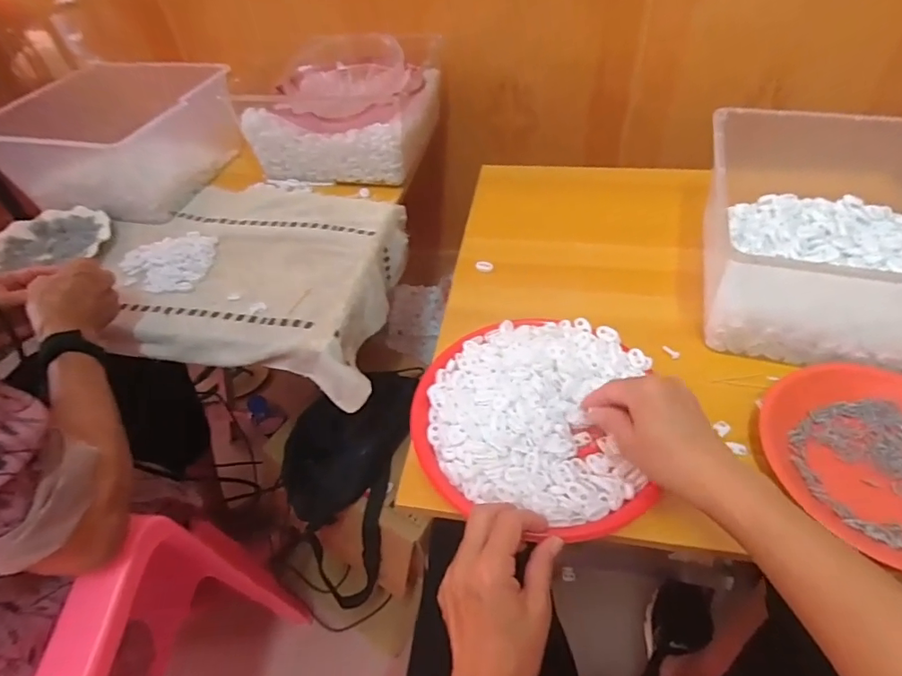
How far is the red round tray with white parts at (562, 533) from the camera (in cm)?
48.6
